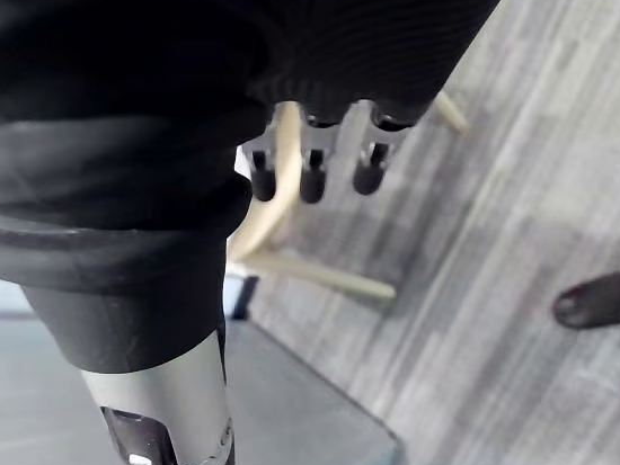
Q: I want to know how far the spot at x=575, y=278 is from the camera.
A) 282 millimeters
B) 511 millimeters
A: B)
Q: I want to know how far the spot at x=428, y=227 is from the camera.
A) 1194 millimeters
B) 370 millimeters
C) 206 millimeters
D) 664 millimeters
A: D)
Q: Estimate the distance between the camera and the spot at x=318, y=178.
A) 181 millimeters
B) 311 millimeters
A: A)
